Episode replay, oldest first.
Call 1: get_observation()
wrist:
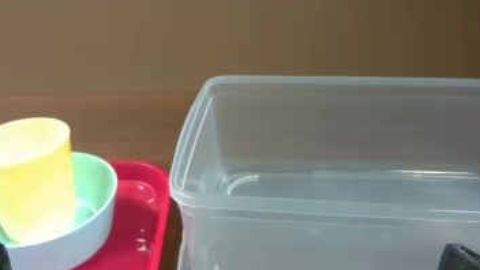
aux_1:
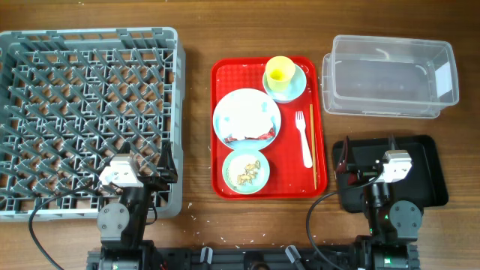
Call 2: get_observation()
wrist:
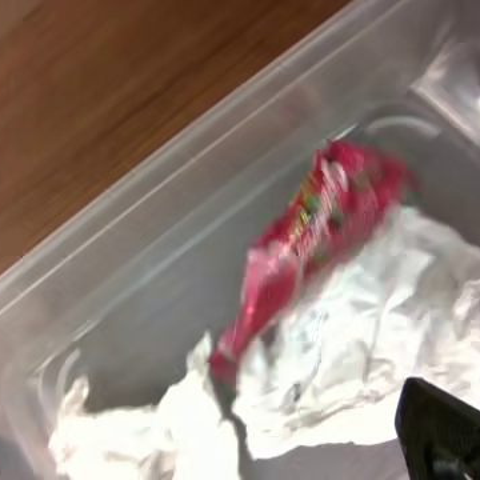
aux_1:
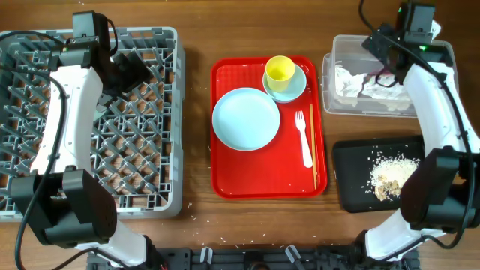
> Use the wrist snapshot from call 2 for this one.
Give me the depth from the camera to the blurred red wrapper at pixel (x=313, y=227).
197mm
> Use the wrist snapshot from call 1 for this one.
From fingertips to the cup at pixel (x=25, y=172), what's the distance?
261mm
